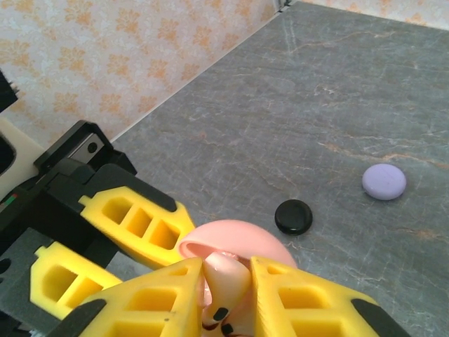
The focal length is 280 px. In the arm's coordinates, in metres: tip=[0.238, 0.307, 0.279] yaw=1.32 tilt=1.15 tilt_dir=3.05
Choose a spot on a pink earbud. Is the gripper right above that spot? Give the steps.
Pink earbud: pixel (224, 276)
Where the gripper would land: (228, 269)
Offset right in the image ≈ 0.002 m
Offset up in the image ≈ -0.005 m
Image right, in the arm's axes = (cos(yaw), sin(yaw)) = (cos(1.32), sin(1.32)) = (0.248, 0.969)
Image up, in the arm's axes = (-sin(yaw), cos(yaw)) = (-0.969, 0.248)
Move = offset right × image right + offset up × image up = 0.002 × (0.248, 0.969) + (-0.005) × (-0.969, 0.248) = (0.005, 0.001) m
Target = tip + move = (0.238, 0.307) + (0.005, 0.001) = (0.243, 0.308) m
Length of the move = √(0.005² + 0.001²) = 0.005 m
Lined up (within 0.02 m)? 0.005 < 0.02, so yes
